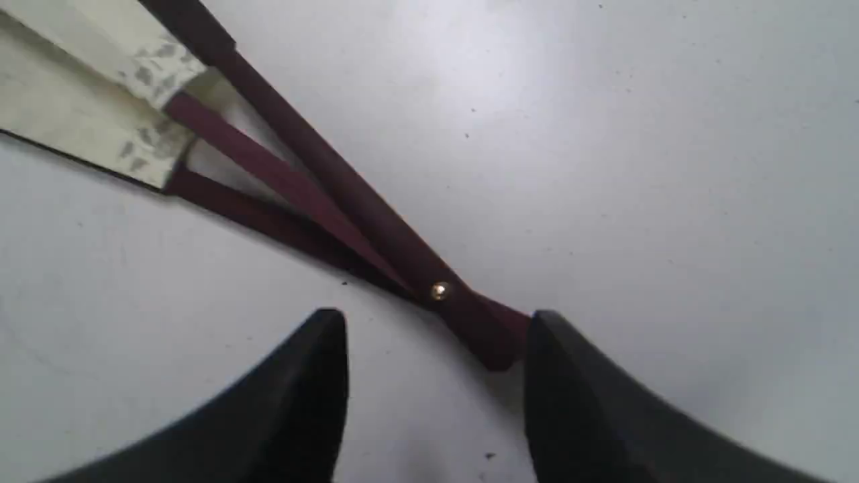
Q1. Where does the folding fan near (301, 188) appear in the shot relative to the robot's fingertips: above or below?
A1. Above

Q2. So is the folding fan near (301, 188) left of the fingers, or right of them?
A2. Left

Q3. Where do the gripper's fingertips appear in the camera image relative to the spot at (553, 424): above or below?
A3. Above

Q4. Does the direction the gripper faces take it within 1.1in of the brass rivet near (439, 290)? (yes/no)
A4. Yes

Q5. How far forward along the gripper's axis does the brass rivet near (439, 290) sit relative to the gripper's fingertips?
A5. 6.0cm

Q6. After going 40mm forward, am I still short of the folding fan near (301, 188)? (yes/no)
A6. Yes

